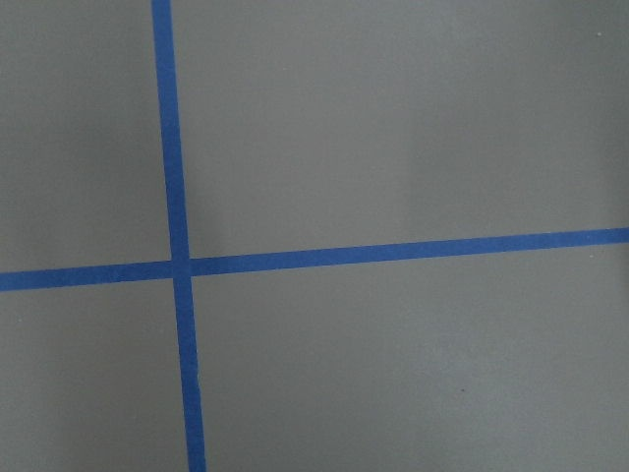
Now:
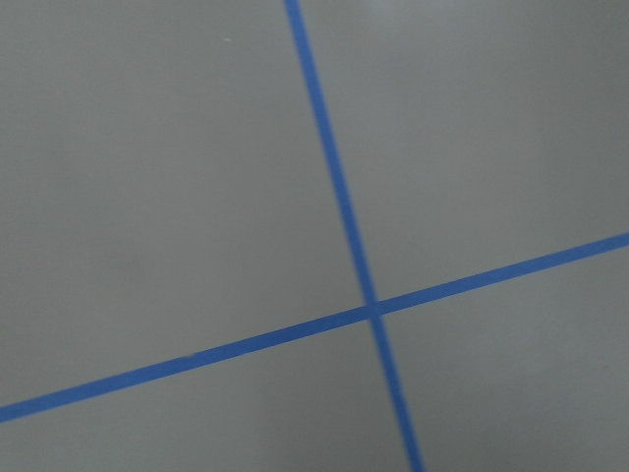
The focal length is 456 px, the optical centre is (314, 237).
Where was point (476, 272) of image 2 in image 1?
[323, 248]
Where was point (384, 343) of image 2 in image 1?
[188, 312]
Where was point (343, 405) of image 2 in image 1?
[119, 378]
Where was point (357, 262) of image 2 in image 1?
[171, 203]
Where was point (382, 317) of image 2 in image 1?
[190, 279]
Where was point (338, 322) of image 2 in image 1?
[132, 273]
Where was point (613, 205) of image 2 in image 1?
[512, 202]
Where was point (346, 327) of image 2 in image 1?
[141, 283]
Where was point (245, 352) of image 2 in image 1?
out of view
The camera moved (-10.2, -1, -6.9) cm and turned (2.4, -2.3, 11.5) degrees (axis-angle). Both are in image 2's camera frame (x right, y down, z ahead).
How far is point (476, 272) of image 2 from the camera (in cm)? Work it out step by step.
Match in image 1: (323, 248)
Lens distortion: small
Corrected for the turn = (323, 248) rotated by (-2.4, 2.3, -11.5) degrees = (345, 263)
Parallax in x = 345 - 476 = -131 px
Pixels from centre = 345 - 314 = 31 px
Depth = (focal length × move right - pixels from centre × move ahead) / parallax = (456 × (-10.2) - 31 × (-6.9)) / (-131) = (-4651.2 - (-213.9)) / (-131) = -4437.3 / (-131) = 33.9 cm
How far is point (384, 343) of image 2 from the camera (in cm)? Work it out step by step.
Match in image 1: (188, 312)
Lens distortion: small
Corrected for the turn = (188, 312) rotated by (-2.4, 2.3, -11.5) degrees = (226, 353)
Parallax in x = 226 - 384 = -158 px
Pixels from centre = 226 - 314 = -88 px
Depth = (focal length × move right - pixels from centre × move ahead) / parallax = (456 × (-10.2) - (-88) × (-6.9)) / (-158) = (-4651.2 - 607.2) / (-158) = -5258.4 / (-158) = 33.3 cm
